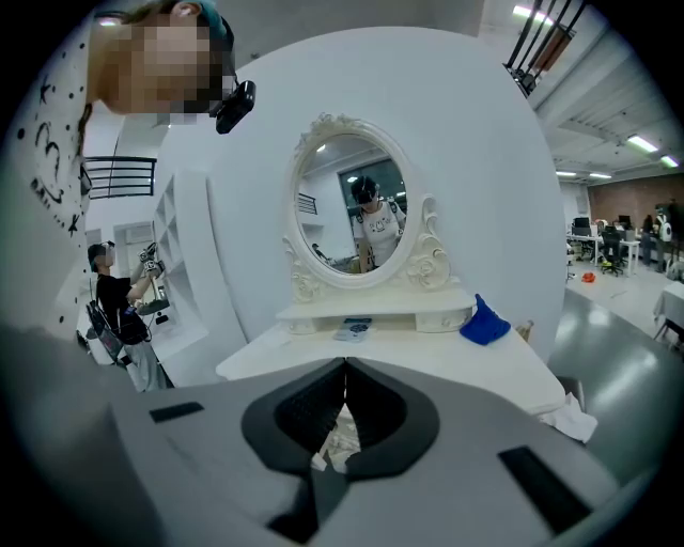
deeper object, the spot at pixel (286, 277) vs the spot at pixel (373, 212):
The spot at pixel (286, 277)
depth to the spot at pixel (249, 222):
80 cm
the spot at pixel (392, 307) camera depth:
50 cm
